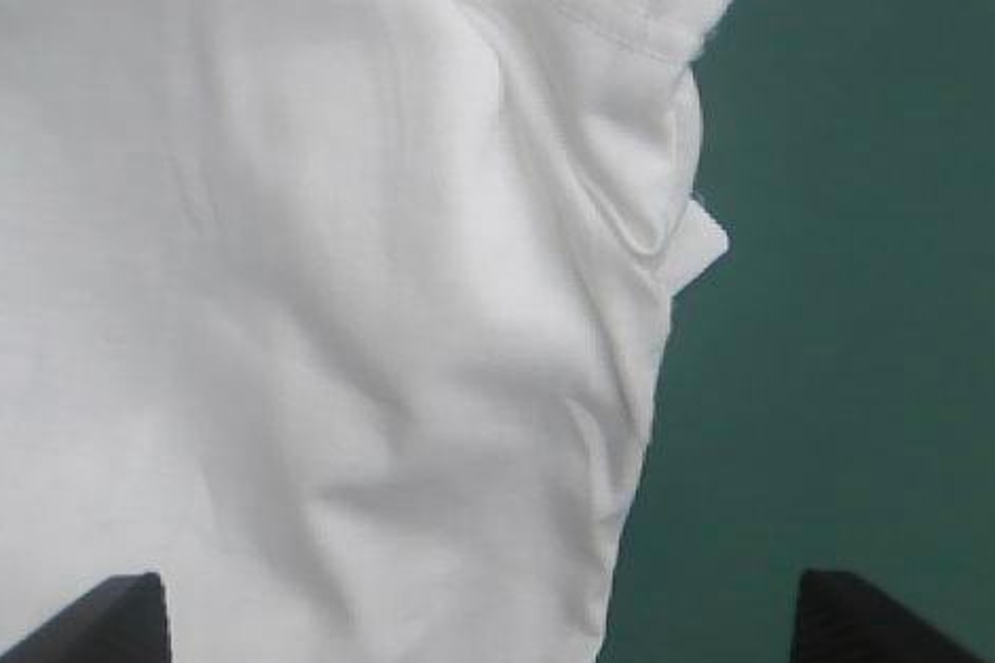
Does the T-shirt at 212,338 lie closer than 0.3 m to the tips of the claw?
yes
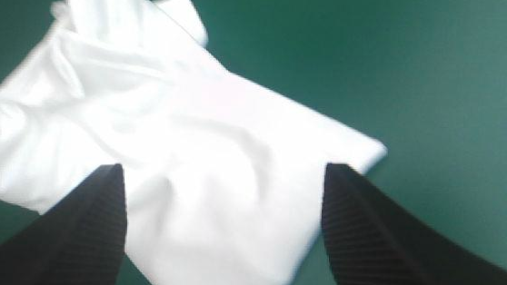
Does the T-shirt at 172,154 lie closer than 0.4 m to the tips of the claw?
yes
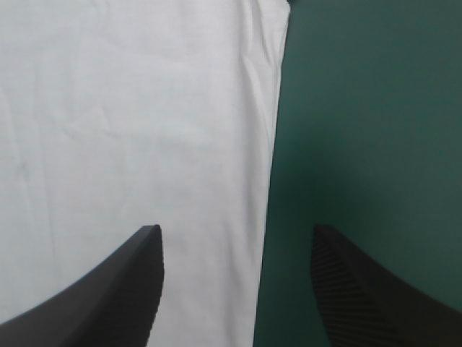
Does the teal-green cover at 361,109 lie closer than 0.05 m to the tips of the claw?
no
